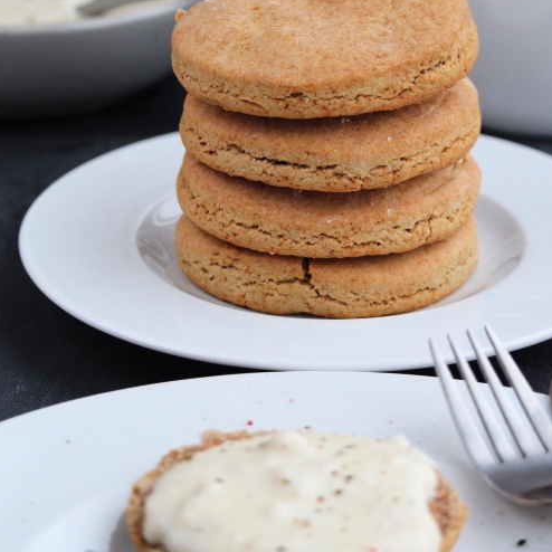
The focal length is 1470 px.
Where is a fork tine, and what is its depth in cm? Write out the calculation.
Position in the image: (505, 403)
Opposite edges: (466, 331), (532, 453)
Size in pixels = √((532 − 466)² + (453 − 331)²) = 139 px
True size ≈ 2.8 cm
Distance = focal length × true size ÷ size in pixels = 1470 × 2.8 ÷ 139 = 29.6 cm
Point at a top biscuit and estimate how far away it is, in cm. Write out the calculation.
Position in the image: (326, 43)
Opposite edges: (172, 54), (476, 31)
Size in pixels = √((476 − 172)² + (54 − 31)²) = 305 px
True size ≈ 7.3 cm
Distance = focal length × true size ÷ size in pixels = 1470 × 7.3 ÷ 305 = 35.2 cm
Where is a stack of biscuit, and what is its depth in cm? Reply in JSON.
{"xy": [330, 142], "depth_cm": 34.6}
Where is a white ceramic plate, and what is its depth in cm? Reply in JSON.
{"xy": [167, 313], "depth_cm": 35.1}
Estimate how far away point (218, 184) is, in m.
0.366
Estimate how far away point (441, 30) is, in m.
0.352
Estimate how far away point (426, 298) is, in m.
0.368
